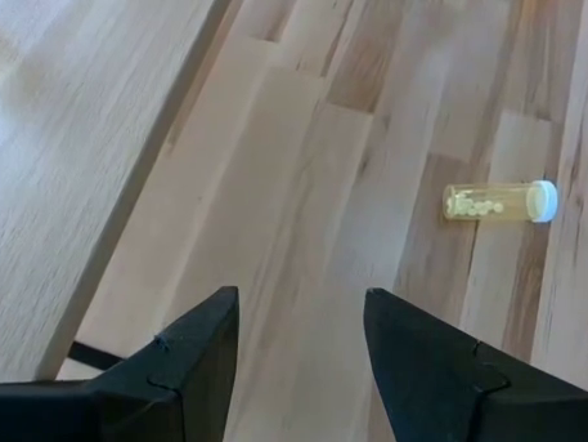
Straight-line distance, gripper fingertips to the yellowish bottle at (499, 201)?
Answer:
around 0.227 m
